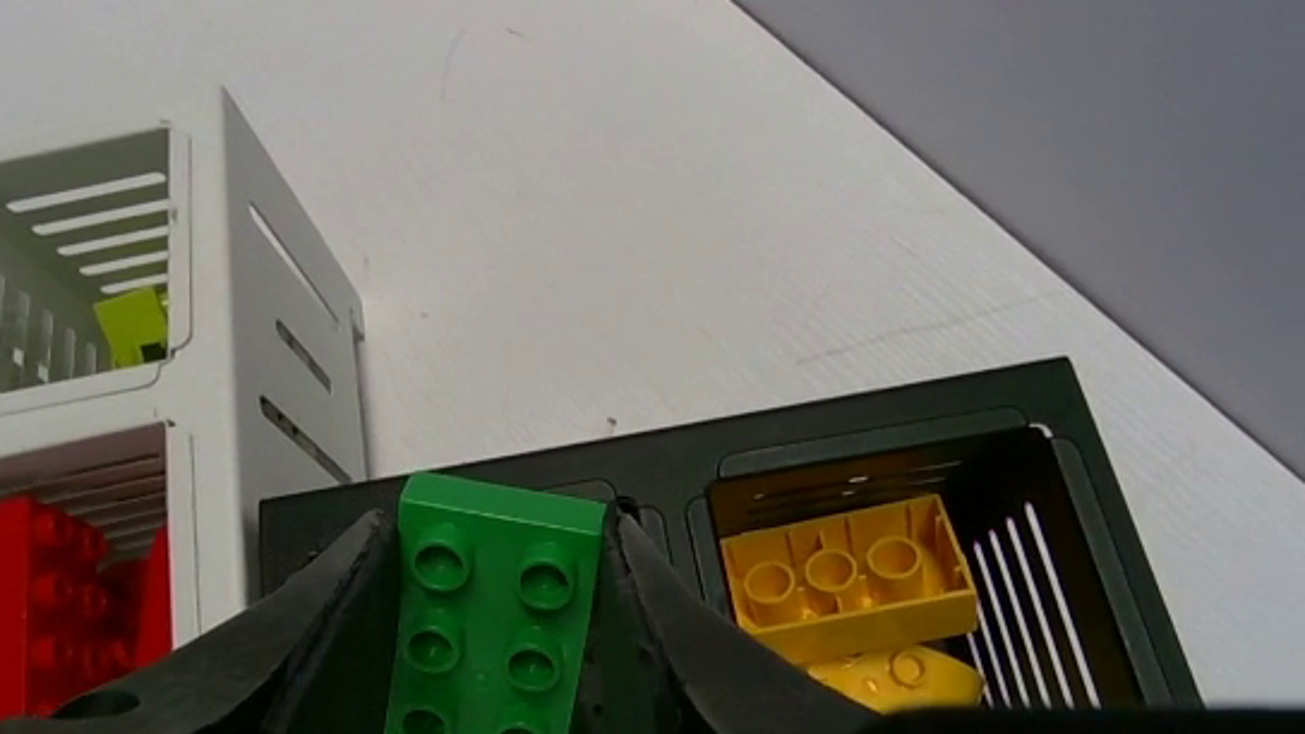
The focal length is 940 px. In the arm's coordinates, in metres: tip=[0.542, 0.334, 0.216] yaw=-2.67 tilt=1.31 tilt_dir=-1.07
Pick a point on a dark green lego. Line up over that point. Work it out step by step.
Dark green lego: pixel (492, 646)
Going straight down, the gripper lands at: (500, 535)
Error right in the picture ≈ -0.001 m
Error up in the picture ≈ -0.017 m
Picture right, in the arm's axes = (cos(yaw), sin(yaw)) = (cos(-2.67), sin(-2.67)) = (-0.891, -0.454)
Picture up, in the arm's axes = (-sin(yaw), cos(yaw)) = (0.454, -0.891)
Move = error right · picture right + error up · picture up = -0.001 · (-0.891, -0.454) + (-0.017) · (0.454, -0.891) = (-0.007, 0.016) m
Goal = tip + move = (0.542, 0.334) + (-0.007, 0.016) = (0.535, 0.350) m
Length of the move = √((-0.007)² + 0.016²) = 0.017 m
Lined up already (within 0.02 m)? 0.017 < 0.02, so yes
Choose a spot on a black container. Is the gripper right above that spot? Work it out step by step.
Black container: pixel (852, 442)
Going straight down, the gripper lands at: (500, 535)
Error right in the picture ≈ 0.069 m
Error up in the picture ≈ 0.037 m
Picture right, in the arm's axes = (cos(yaw), sin(yaw)) = (cos(-2.67), sin(-2.67)) = (-0.891, -0.454)
Picture up, in the arm's axes = (-sin(yaw), cos(yaw)) = (0.454, -0.891)
Move = error right · picture right + error up · picture up = 0.069 · (-0.891, -0.454) + 0.037 · (0.454, -0.891) = (-0.045, -0.064) m
Goal = tip + move = (0.542, 0.334) + (-0.045, -0.064) = (0.497, 0.270) m
Length of the move = √((-0.045)² + (-0.064)²) = 0.078 m
Lined up (within 0.02 m)? 0.078 ≥ 0.02, so no
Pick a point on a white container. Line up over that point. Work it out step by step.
White container: pixel (301, 322)
Going straight down, the gripper lands at: (500, 535)
Error right in the picture ≈ -0.081 m
Error up in the picture ≈ 0.104 m
Picture right, in the arm's axes = (cos(yaw), sin(yaw)) = (cos(-2.67), sin(-2.67)) = (-0.891, -0.454)
Picture up, in the arm's axes = (-sin(yaw), cos(yaw)) = (0.454, -0.891)
Move = error right · picture right + error up · picture up = -0.081 · (-0.891, -0.454) + 0.104 · (0.454, -0.891) = (0.119, -0.056) m
Goal = tip + move = (0.542, 0.334) + (0.119, -0.056) = (0.661, 0.278) m
Length of the move = √(0.119² + (-0.056)²) = 0.132 m
Lined up already (within 0.02 m)? 0.132 ≥ 0.02, so no
